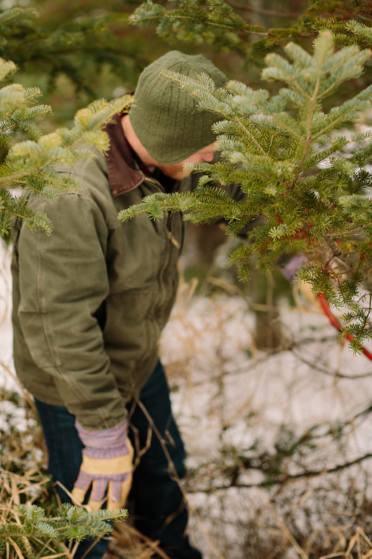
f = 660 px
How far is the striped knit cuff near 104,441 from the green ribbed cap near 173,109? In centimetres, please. roughly 74 centimeters
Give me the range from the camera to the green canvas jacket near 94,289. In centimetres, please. roughly 143 centimeters
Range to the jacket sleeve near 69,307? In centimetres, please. roughly 140 centimeters
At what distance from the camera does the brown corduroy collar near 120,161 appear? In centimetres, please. roughly 145 centimeters
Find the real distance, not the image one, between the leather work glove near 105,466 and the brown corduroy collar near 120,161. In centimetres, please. roughly 68 centimeters
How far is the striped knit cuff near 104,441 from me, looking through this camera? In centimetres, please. roughly 149 centimeters
